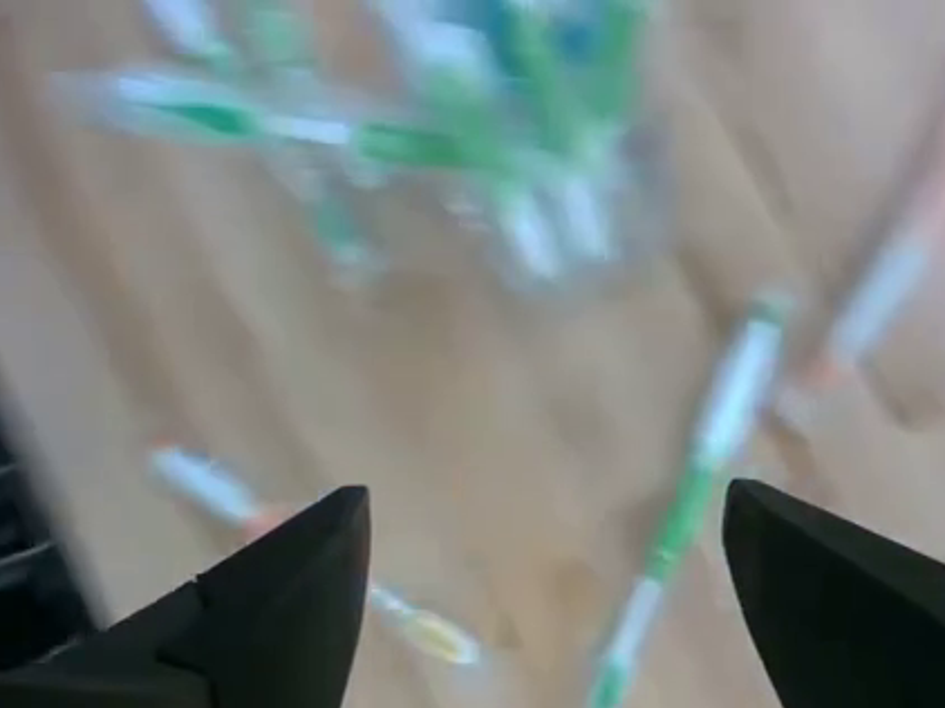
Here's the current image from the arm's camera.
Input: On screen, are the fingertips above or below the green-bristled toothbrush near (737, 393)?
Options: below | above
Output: below
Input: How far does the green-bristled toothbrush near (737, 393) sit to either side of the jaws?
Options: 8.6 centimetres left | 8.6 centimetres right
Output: 8.6 centimetres right
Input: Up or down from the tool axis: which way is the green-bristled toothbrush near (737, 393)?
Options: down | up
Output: down
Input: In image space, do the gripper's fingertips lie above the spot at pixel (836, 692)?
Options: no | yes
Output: yes
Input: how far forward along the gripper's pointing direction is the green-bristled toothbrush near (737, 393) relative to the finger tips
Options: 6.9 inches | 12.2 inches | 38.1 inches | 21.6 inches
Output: 6.9 inches
